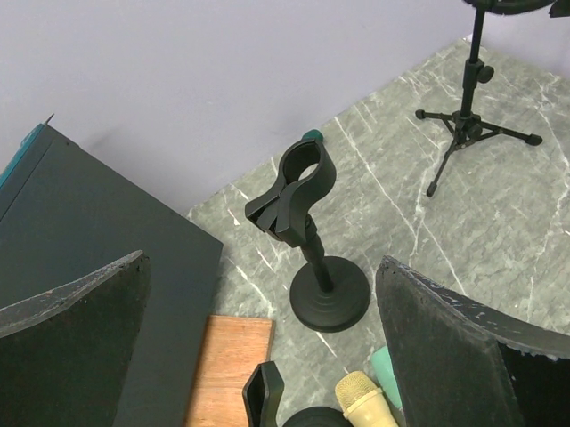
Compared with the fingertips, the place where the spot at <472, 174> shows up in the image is higher.
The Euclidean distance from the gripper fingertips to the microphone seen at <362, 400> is 0.32 m.
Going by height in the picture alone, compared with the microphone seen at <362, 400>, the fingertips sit higher.
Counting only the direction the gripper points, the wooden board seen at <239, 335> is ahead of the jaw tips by 0.12 m.
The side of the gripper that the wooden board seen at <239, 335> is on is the left.
